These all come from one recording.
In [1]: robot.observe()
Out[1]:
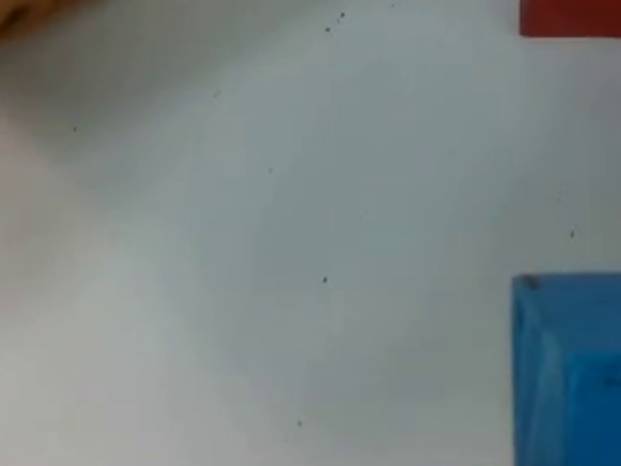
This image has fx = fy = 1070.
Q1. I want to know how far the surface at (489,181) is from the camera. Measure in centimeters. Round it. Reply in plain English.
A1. Its depth is about 35 cm.

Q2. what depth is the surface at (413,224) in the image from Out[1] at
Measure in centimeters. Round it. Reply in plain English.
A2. It's roughly 35 cm from the lens.

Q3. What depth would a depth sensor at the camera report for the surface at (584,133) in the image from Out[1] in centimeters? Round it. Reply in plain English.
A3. It's about 35 cm away.

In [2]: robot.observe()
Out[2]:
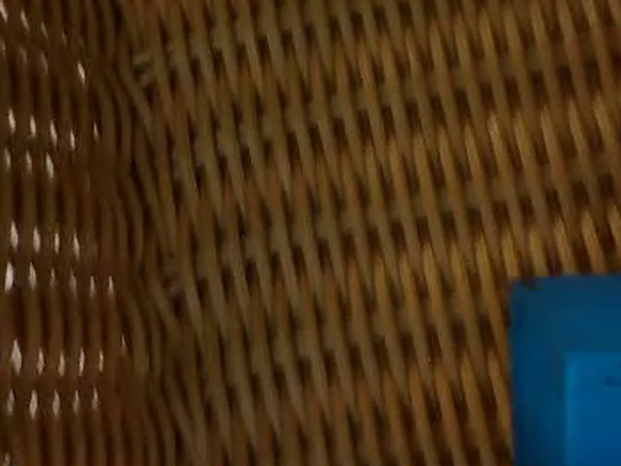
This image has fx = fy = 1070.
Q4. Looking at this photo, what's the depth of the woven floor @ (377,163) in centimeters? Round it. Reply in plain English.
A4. Looks like 23 cm.

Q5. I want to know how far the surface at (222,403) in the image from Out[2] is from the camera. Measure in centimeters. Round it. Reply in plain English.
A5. Estimated at 22 cm.

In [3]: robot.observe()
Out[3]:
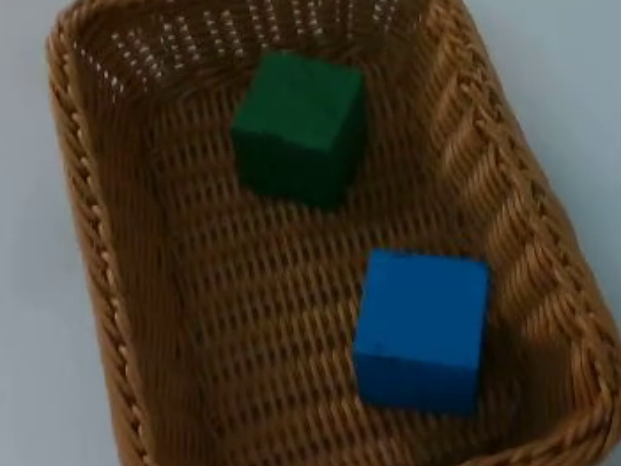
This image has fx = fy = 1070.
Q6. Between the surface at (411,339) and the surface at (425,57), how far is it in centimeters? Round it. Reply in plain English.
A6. About 17 cm.

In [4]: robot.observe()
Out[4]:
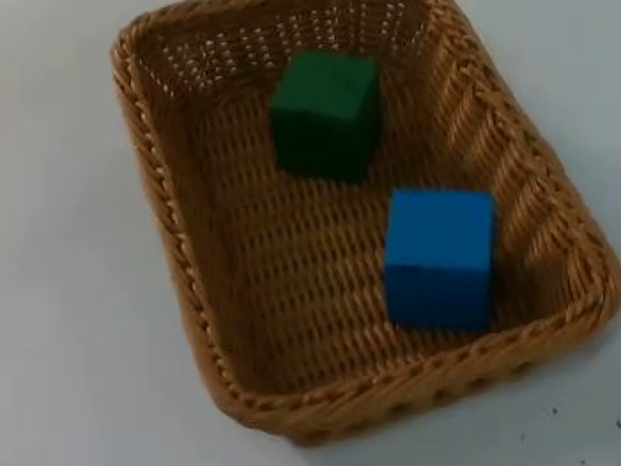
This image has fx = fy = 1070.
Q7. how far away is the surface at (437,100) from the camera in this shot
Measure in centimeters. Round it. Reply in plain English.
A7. That's 62 cm.

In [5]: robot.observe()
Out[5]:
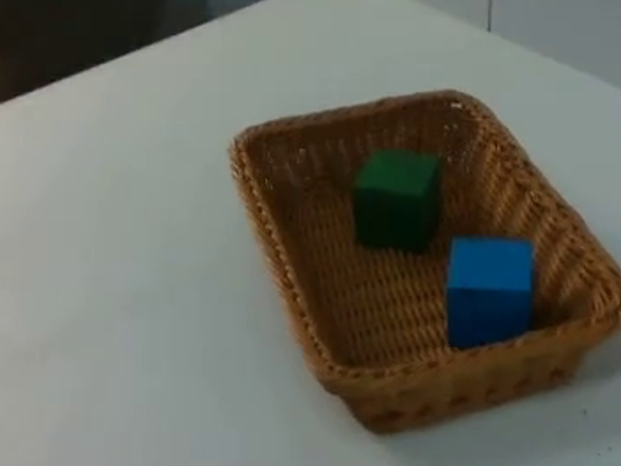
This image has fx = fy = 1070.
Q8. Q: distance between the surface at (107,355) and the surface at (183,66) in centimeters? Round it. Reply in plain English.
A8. They're about 39 cm apart.

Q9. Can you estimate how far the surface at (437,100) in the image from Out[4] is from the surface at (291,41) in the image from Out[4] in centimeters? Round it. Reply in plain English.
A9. They're about 10 cm apart.

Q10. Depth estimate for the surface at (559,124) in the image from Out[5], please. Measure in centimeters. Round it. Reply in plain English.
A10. Roughly 89 cm.

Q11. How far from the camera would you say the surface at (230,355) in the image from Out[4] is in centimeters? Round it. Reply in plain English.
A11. Depth: 49 cm.

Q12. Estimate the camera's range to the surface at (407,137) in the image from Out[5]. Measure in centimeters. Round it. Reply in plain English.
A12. Close to 82 cm.

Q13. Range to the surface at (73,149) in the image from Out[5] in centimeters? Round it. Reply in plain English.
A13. Estimated at 91 cm.

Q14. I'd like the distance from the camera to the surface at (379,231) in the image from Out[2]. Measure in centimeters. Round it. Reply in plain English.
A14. About 23 cm.

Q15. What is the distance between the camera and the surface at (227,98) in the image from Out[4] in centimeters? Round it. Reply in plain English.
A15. Looks like 66 cm.

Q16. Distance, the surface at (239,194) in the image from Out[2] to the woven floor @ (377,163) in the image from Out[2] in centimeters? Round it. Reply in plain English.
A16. They're about 3 cm apart.

